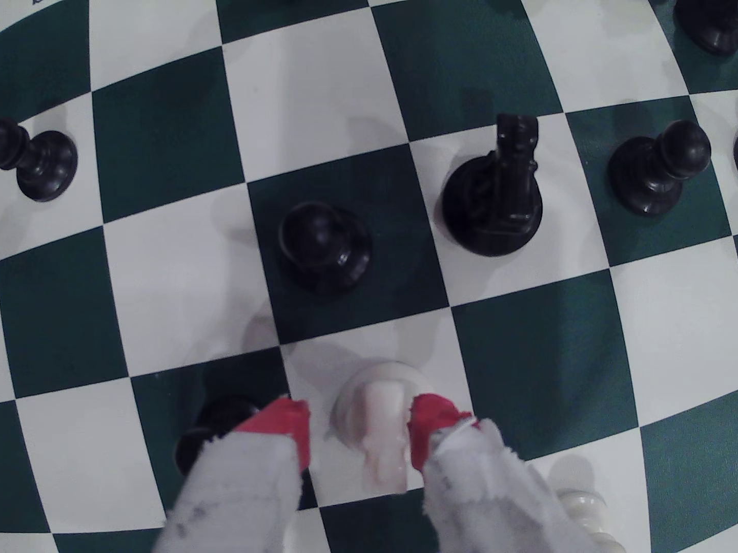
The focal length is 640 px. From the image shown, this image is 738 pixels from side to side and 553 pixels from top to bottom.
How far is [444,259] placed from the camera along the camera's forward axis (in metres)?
0.14

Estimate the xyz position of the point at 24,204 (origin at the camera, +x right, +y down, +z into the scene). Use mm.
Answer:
(-90, -19, 143)

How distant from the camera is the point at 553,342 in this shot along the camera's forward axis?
13.2 cm

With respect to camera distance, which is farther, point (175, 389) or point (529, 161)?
point (175, 389)

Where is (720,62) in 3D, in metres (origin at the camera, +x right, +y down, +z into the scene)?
(0.095, -0.059, 0.135)

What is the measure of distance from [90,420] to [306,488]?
55 mm

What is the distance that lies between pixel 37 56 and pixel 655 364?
181 mm

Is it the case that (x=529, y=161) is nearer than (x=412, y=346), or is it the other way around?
(x=529, y=161)

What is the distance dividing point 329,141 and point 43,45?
9.2 cm

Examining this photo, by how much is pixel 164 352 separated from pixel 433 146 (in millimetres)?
76

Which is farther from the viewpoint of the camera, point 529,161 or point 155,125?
point 155,125

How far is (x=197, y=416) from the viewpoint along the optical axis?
5.32 inches

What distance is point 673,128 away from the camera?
106 millimetres

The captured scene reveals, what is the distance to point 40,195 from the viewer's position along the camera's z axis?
13.9cm

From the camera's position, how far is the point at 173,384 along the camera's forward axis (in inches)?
5.36

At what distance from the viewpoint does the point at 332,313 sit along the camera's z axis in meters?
0.14

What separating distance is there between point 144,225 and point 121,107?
32 mm

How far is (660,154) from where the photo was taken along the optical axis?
0.11m

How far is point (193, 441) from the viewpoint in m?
0.11

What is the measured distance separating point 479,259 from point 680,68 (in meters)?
0.08

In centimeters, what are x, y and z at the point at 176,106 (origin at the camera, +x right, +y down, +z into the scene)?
(-4.6, -4.2, 14.2)
